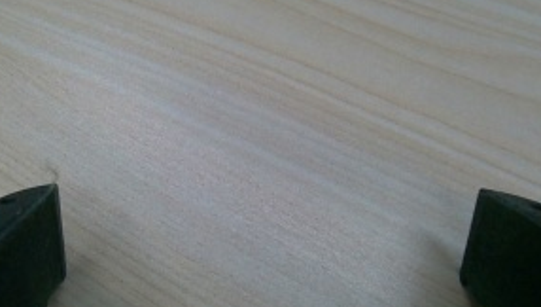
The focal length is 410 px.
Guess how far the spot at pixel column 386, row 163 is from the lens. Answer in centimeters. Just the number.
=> 11.5
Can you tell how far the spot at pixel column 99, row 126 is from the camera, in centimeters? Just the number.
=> 11.1
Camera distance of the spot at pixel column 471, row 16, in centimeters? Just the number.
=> 14.5
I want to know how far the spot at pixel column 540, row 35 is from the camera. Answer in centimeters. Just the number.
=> 14.3
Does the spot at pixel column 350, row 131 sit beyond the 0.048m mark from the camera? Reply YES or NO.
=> YES
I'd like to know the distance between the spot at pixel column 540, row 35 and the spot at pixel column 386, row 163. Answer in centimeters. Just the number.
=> 7.4
